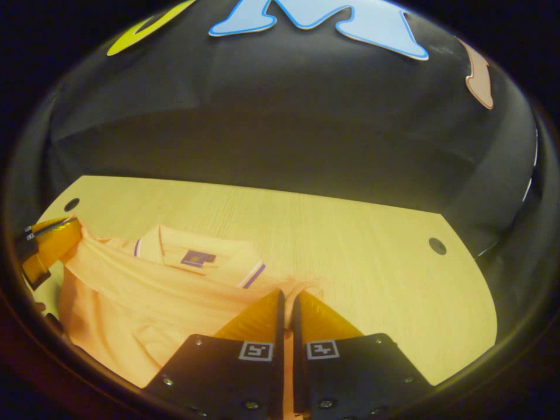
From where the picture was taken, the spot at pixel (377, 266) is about 23.4 centimetres away.
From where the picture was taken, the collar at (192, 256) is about 21.2 centimetres away.
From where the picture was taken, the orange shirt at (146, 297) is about 14.5 centimetres away.
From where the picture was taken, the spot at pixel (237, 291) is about 17.7 centimetres away.
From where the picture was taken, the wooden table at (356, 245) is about 26.5 centimetres away.
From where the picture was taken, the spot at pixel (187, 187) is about 32.7 centimetres away.
